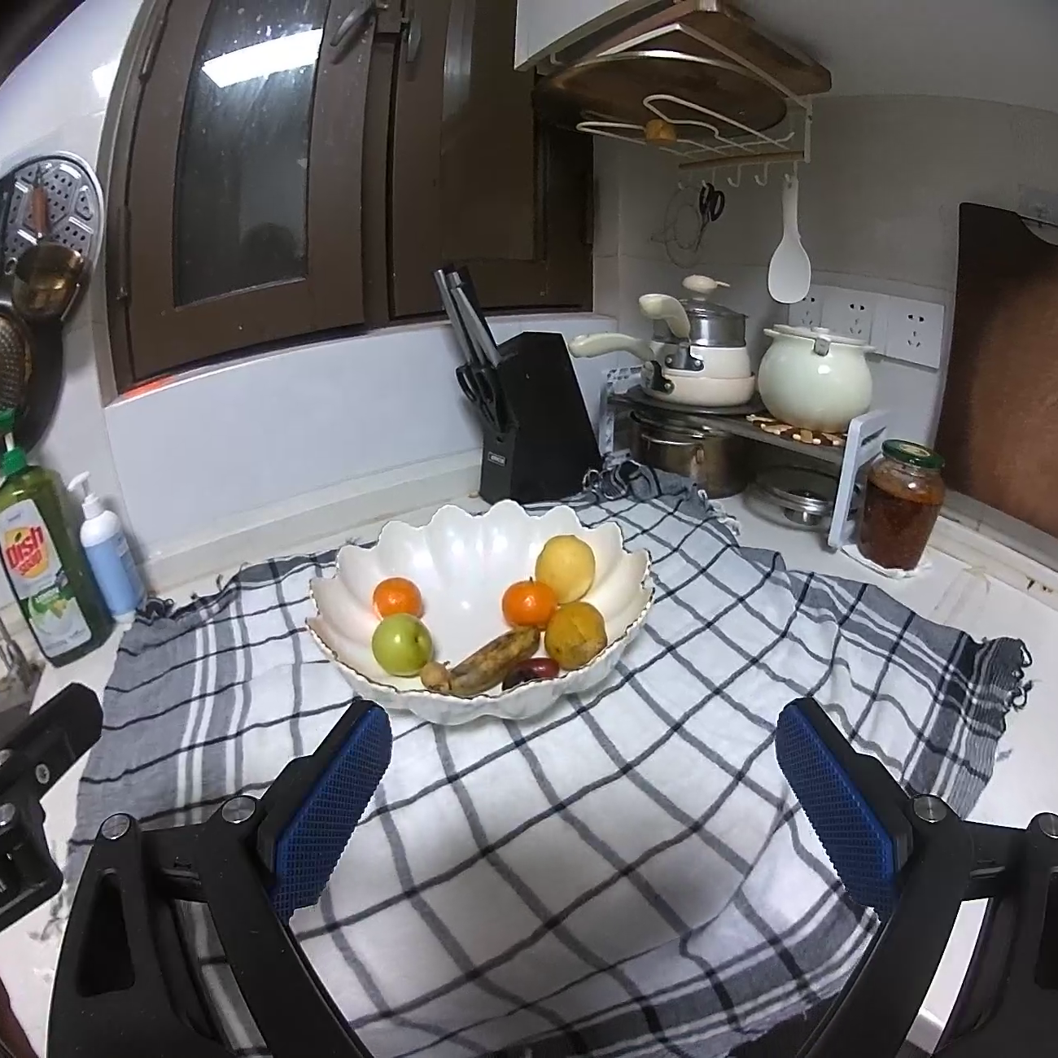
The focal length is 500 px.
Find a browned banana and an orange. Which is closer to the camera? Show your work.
Browned banana: pixel (496, 659), depth ≈ 36.1 cm
Orange: pixel (527, 604), depth ≈ 41.2 cm
Compare the depths: 36.1 < 41.2
Closer: browned banana
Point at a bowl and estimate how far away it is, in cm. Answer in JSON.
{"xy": [464, 560], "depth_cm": 50.1}
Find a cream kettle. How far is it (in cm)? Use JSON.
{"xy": [812, 380], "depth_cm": 54.4}
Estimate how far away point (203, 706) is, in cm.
33.2
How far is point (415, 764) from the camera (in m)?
0.309
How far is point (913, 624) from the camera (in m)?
0.424
